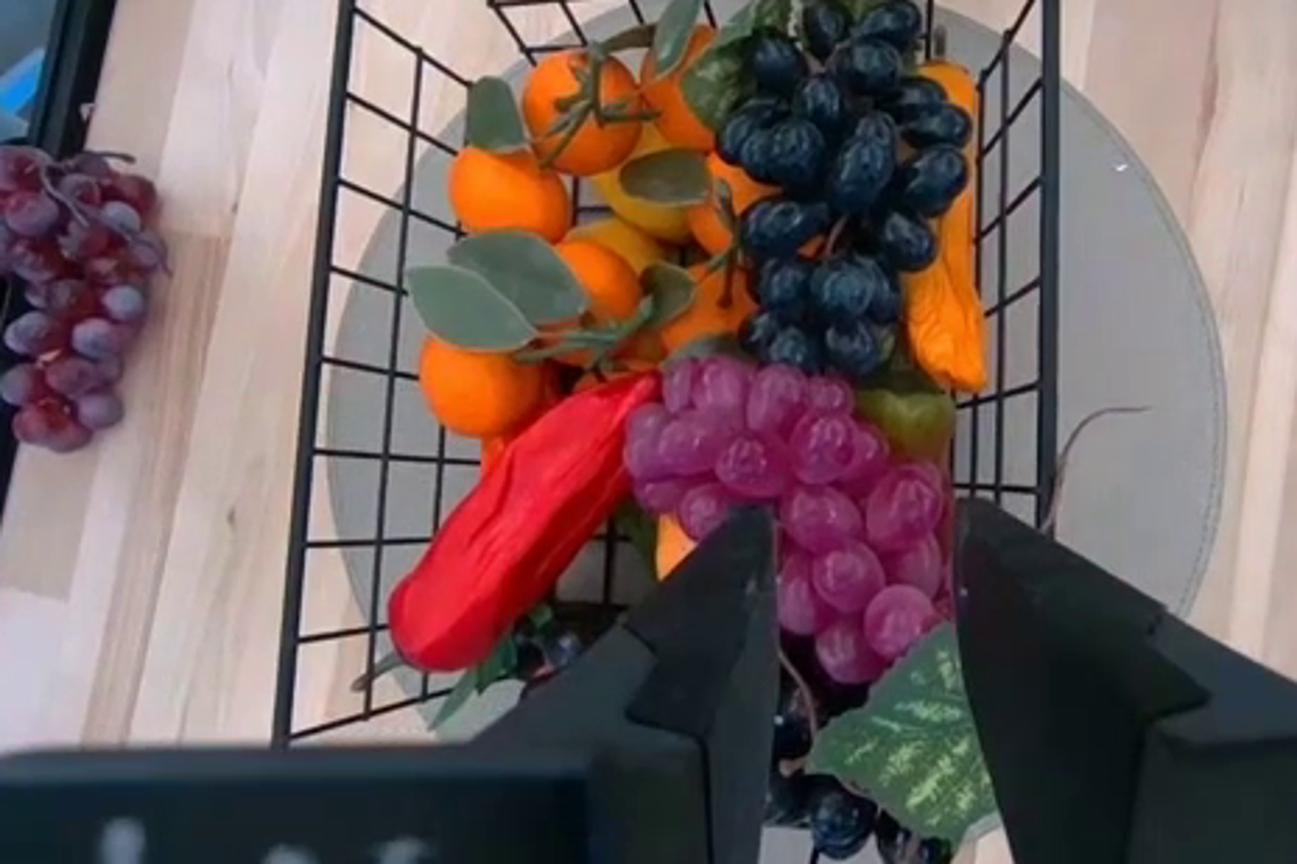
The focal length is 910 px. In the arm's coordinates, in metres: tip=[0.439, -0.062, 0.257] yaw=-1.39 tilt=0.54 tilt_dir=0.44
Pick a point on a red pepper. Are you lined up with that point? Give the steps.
Red pepper: at (526, 524)
Where the gripper would land: (887, 554)
Offset right in the picture ~ -0.117 m
Offset up in the picture ~ 0.008 m
Picture right, in the arm's axes = (cos(yaw), sin(yaw)) = (cos(-1.39), sin(-1.39)) = (0.180, -0.984)
Picture up, in the arm's axes = (-sin(yaw), cos(yaw)) = (0.984, 0.180)
Move = offset right * picture right + offset up * picture up = -0.117 * (0.180, -0.984) + 0.008 * (0.984, 0.180) = (-0.013, 0.117) m
Goal = tip + move = (0.439, -0.062) + (-0.013, 0.117) = (0.426, 0.055) m
Length of the move = sqrt((-0.013)**2 + 0.117**2) = 0.118 m
Lined up (within 0.02 m)? 0.118 >= 0.02, so no
